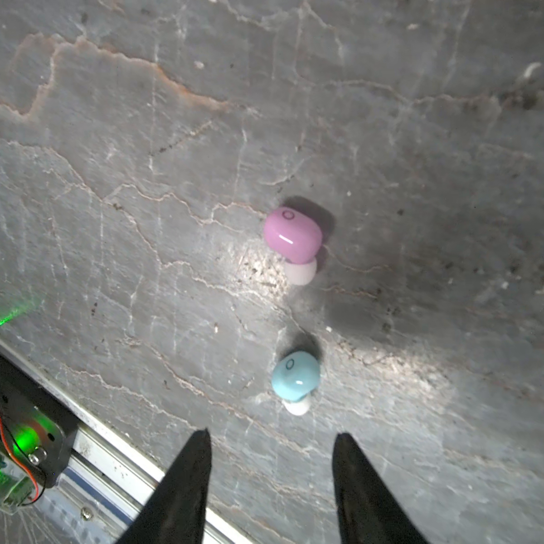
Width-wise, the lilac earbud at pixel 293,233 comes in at 1.6 cm.
